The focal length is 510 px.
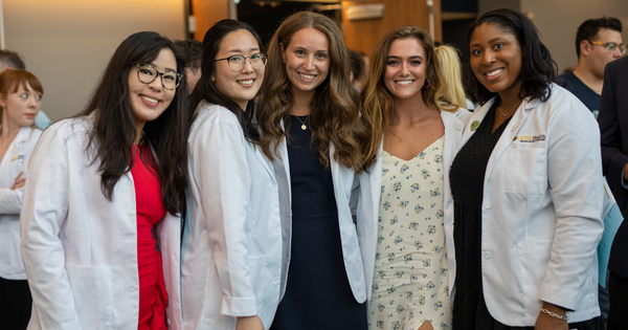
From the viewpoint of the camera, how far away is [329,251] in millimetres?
2205

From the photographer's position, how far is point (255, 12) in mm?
5301

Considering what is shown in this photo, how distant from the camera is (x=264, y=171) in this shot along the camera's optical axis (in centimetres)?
205

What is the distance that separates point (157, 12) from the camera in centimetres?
457

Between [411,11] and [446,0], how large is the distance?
133 centimetres

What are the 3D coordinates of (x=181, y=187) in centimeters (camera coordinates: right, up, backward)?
(-50, -8, -192)

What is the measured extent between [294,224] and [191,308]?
54 centimetres

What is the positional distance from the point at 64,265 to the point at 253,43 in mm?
1071

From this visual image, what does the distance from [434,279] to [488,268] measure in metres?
0.33

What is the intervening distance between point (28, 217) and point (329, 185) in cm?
115

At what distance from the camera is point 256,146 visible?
6.97 feet

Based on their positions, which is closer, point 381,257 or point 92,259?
point 92,259

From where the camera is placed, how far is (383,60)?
93.5 inches

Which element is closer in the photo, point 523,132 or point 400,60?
point 523,132

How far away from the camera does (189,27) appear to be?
4.64 metres

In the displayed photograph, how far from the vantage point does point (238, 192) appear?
6.01ft

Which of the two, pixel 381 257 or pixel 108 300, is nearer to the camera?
pixel 108 300

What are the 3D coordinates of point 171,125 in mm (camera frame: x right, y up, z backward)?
(-540, 150, -1933)

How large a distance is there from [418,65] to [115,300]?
160 centimetres

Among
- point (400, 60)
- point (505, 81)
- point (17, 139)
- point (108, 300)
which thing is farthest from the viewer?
point (17, 139)

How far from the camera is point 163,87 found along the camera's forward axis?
1.83 metres

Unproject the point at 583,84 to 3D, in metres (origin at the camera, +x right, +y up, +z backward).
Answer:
(2.13, 0.64, -4.04)

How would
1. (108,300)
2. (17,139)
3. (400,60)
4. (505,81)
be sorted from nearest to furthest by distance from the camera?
(108,300), (505,81), (400,60), (17,139)
